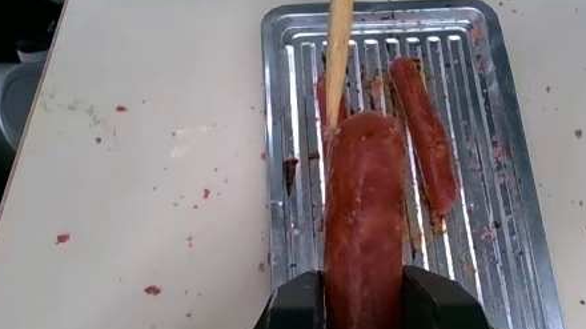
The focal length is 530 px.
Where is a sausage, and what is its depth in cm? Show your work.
Pixel: (420, 115)
Edge pixels: (412, 139), (444, 130)
Size in the image = sqrt((444 - 412)^2 + (139 - 130)^2) = 33 px
True size: about 1.8 cm
Distance = focal length * true size / size in the image = 530 * 1.8 / 33 = 28.9 cm
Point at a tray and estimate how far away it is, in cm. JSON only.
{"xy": [488, 248], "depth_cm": 27.2}
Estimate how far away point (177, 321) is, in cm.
26.9
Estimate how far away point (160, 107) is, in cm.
30.6
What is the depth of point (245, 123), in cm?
30.2
